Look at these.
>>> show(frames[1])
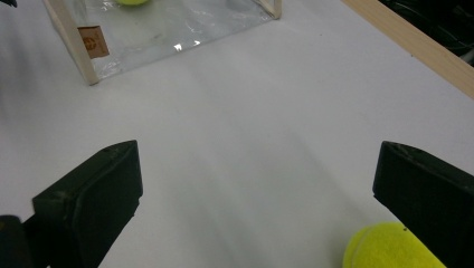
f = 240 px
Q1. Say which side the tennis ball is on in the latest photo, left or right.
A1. right

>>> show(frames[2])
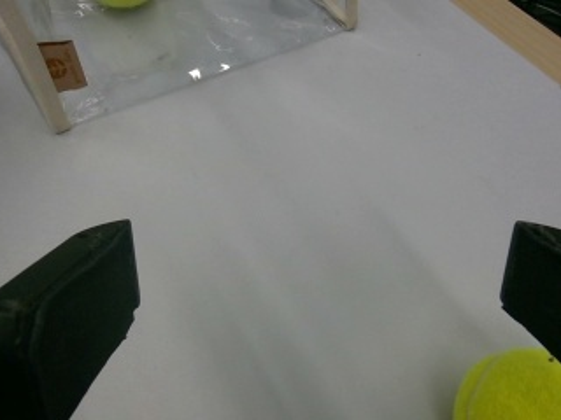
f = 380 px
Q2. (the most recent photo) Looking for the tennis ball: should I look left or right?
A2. right

